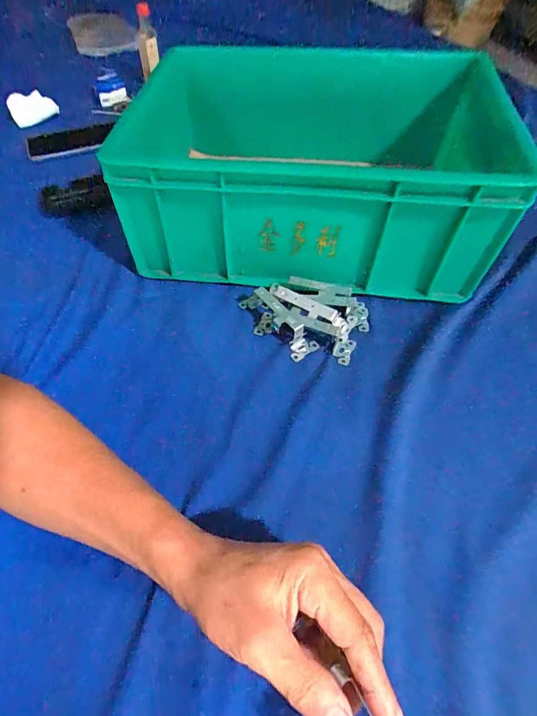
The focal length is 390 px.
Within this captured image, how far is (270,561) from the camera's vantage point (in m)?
0.22

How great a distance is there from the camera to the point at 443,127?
1.980ft

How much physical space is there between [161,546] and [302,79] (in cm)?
55.2

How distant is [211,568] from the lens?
0.23 metres

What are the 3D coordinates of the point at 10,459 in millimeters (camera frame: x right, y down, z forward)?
(-188, 74, 272)

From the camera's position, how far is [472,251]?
41.8 centimetres

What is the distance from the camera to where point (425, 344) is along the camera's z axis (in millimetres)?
428

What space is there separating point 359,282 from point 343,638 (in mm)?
358

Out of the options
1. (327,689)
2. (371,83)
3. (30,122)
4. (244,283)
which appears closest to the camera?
(327,689)

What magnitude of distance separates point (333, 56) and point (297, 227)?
23.4 cm

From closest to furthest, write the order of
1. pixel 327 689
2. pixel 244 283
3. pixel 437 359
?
pixel 327 689 < pixel 437 359 < pixel 244 283

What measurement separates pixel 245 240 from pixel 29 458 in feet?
0.99

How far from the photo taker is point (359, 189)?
369 mm

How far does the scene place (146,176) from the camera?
0.37 meters

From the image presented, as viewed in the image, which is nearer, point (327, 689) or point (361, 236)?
point (327, 689)

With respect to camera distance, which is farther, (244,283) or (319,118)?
(319,118)

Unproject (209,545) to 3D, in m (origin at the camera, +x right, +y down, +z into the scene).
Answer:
(-0.038, 0.122, 0.247)

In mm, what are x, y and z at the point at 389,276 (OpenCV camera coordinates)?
(131, -87, 449)

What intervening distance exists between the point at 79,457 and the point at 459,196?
388 millimetres

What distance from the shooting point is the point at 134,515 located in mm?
256

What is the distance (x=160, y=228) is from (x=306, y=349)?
0.21 m

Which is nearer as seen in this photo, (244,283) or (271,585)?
(271,585)

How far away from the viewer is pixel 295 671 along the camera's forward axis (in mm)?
194
